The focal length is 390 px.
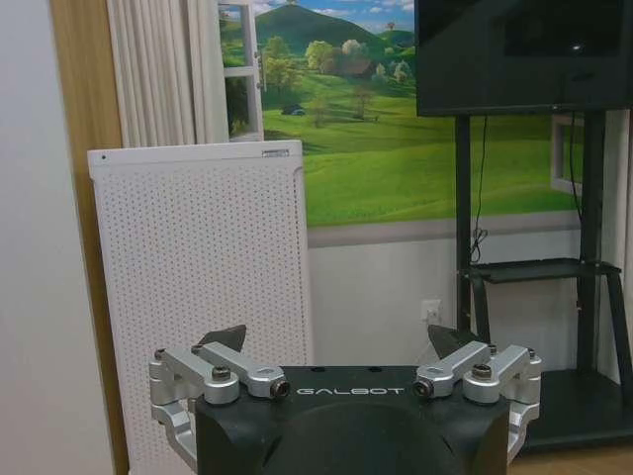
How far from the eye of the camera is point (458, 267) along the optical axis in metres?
1.503

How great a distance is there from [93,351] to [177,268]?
35.3cm

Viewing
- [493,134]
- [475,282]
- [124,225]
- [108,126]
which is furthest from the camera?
[493,134]

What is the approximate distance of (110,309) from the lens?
105.0 centimetres

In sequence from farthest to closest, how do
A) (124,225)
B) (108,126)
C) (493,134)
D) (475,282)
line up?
(493,134), (475,282), (108,126), (124,225)

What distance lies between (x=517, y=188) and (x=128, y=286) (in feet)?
4.869

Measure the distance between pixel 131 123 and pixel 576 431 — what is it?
1.832m

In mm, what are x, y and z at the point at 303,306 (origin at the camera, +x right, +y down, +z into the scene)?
(-42, 177, 1078)

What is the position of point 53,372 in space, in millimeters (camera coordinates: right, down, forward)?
(-751, 370, 1090)

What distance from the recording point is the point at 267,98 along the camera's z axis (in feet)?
4.919

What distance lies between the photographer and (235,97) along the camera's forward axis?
1493mm

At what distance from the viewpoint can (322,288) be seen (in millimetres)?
1617

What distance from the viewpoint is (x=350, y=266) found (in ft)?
5.282

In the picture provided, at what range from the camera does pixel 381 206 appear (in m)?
1.580

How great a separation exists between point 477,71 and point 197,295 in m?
1.128

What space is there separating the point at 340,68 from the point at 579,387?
157.8 centimetres

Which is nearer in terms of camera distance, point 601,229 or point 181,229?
point 181,229

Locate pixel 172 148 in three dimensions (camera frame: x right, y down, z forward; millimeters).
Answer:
(-378, -242, 1004)

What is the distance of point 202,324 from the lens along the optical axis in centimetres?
106.6

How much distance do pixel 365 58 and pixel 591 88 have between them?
2.609 ft

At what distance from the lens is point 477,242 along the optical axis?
1.599 metres

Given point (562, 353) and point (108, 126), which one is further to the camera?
point (562, 353)

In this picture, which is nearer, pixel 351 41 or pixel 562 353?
pixel 351 41
